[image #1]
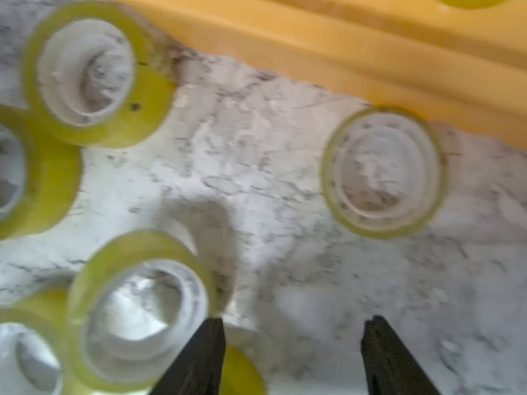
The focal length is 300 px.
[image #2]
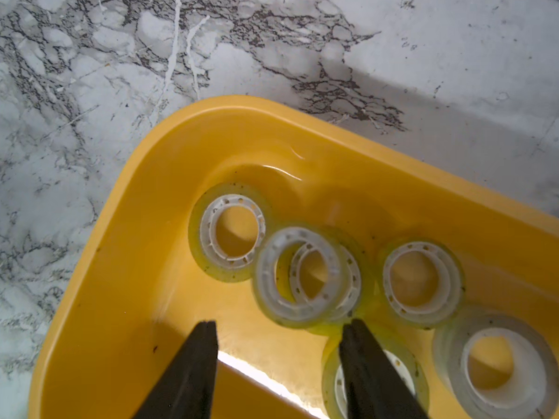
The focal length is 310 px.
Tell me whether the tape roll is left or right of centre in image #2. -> right
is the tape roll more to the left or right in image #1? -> left
